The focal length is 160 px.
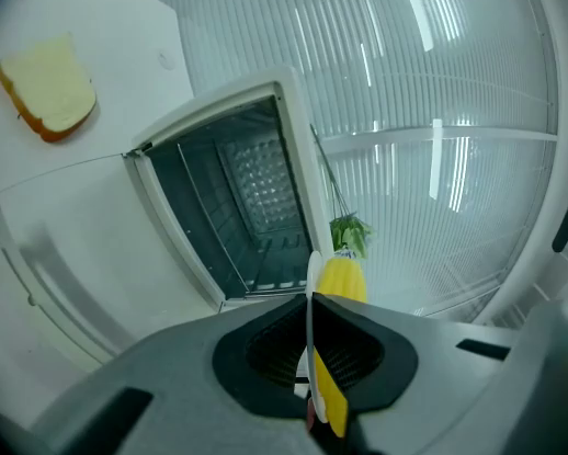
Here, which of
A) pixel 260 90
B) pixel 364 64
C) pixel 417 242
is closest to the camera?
pixel 260 90

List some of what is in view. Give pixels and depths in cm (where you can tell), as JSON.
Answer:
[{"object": "corn", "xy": [341, 282], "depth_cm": 13.5}, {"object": "plate", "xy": [311, 271]}]

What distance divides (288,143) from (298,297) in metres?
0.152

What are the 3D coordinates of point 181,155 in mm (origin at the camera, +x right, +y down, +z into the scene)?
(-169, -113, 235)

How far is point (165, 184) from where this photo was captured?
0.239 metres

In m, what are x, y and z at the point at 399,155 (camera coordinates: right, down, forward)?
(0.328, -0.204, 0.378)

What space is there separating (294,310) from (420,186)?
0.563m

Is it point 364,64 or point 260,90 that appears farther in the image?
point 364,64

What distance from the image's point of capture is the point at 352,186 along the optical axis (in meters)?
0.454

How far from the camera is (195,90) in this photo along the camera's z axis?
13.60 inches

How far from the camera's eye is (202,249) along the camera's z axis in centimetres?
31.8

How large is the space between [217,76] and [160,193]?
0.356 m

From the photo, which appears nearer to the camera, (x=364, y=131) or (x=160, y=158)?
(x=160, y=158)

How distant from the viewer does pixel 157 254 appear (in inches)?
9.77

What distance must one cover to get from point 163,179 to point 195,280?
0.197m

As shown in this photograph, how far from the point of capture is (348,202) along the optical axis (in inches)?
18.97

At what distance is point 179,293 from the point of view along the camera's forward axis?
27.7cm

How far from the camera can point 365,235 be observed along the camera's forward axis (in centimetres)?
33.3
